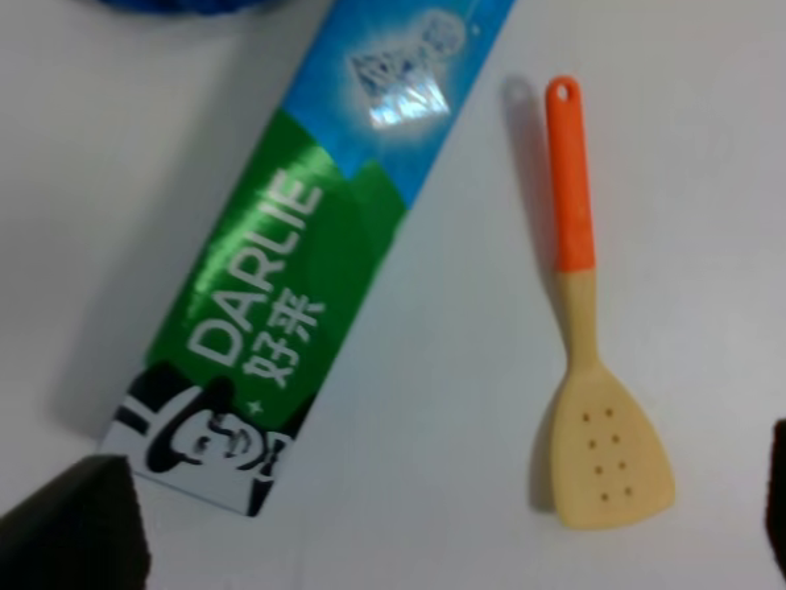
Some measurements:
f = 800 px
[INFO] the box seen at 317,207 forward separation from fingertips along the gripper's axis (centimetres): 14.1
[INFO] fingertip distance (the utensil seen at 582,325) (centimetres): 19.5
[INFO] L/R of the box seen at 317,207 w.r.t. gripper: left
